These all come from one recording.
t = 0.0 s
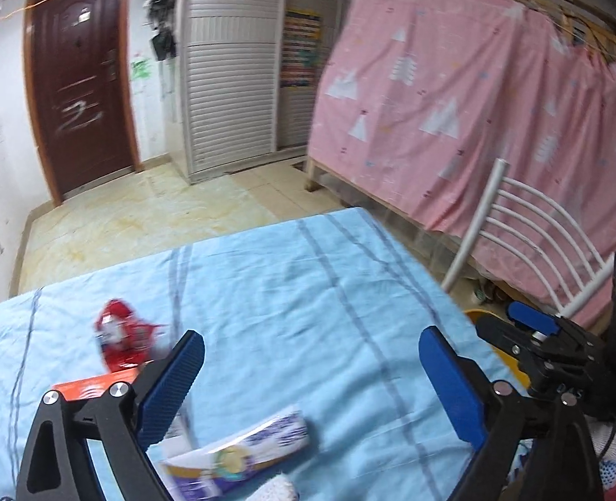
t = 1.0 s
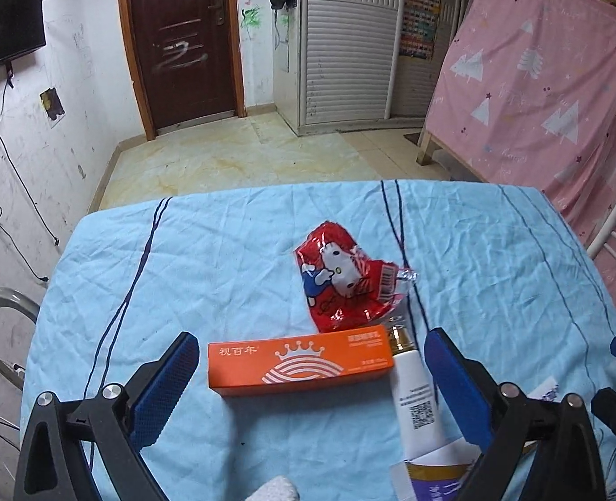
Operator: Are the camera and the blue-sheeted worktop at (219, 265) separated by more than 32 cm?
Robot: No.
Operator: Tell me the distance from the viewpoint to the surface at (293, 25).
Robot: Close to 129.7 cm.
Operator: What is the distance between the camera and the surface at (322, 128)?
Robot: I'd estimate 188.8 cm.
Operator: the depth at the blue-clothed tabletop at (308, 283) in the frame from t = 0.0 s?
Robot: About 28.0 cm from the camera.
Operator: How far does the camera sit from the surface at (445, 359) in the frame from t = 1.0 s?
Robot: 8.7 cm from the camera.
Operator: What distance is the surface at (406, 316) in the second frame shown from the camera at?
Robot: About 16.4 cm.
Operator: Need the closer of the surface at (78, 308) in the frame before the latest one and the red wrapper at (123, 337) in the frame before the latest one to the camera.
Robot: The red wrapper at (123, 337) in the frame before the latest one.
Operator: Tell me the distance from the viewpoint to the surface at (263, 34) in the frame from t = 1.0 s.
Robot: Close to 166.5 cm.
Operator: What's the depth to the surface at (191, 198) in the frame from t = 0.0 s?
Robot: Maybe 174.3 cm.
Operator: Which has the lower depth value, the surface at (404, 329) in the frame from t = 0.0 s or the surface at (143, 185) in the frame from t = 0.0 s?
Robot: The surface at (404, 329) in the frame from t = 0.0 s is closer.
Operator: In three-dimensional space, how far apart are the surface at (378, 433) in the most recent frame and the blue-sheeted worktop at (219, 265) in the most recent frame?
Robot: I get 14.8 cm.
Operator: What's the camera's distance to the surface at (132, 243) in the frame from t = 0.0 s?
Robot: The depth is 136.3 cm.
